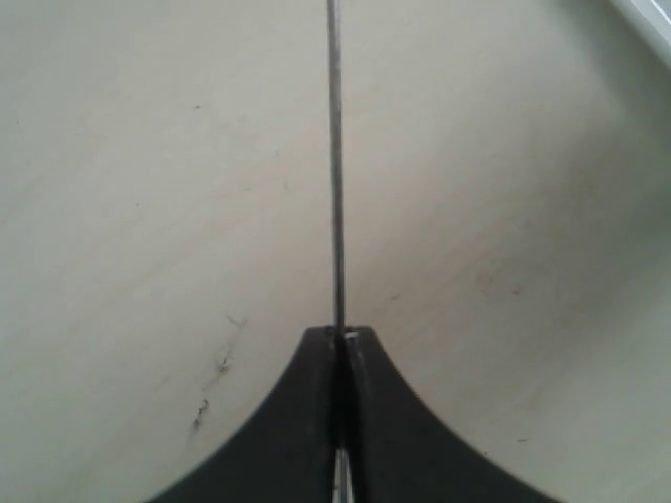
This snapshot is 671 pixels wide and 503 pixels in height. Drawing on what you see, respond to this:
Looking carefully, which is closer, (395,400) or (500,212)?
(395,400)

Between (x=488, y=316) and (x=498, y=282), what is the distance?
0.016 m

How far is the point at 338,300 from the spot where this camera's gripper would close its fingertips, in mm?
122

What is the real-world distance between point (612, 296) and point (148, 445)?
0.737 feet

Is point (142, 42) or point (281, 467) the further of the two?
point (142, 42)

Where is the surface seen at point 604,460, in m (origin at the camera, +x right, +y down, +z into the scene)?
(0.117, 0.101, 0.226)

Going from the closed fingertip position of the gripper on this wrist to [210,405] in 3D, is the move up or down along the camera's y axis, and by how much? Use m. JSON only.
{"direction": "down", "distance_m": 0.052}

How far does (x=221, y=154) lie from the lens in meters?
0.255

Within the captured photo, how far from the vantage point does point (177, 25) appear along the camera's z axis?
264 millimetres

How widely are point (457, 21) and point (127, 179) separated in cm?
17.9

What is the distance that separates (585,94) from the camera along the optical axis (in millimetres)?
240

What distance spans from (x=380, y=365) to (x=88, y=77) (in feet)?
0.786

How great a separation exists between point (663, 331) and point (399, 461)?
0.211 meters

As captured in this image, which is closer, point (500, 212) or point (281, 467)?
point (281, 467)

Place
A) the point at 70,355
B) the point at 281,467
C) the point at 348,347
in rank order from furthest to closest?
the point at 70,355 > the point at 348,347 > the point at 281,467

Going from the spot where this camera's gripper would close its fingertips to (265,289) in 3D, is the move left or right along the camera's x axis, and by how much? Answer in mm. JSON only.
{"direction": "left", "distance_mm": 34}

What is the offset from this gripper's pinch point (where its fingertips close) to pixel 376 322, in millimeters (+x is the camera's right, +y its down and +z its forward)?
(19, 12, 121)

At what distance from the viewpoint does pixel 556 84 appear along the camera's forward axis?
0.241m

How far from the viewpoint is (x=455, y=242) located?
24.0cm

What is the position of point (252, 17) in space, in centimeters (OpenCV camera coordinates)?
(-4.1, -10.6, 26.0)

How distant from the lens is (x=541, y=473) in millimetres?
228

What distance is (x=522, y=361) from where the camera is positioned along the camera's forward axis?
23.3 centimetres

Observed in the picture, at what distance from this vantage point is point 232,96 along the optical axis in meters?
0.257

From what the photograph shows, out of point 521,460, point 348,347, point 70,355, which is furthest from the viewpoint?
point 70,355

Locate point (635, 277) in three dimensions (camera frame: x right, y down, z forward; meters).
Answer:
(0.134, 0.022, 0.231)

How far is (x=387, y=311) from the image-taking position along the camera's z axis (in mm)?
241

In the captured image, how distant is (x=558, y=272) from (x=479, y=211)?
0.044 meters
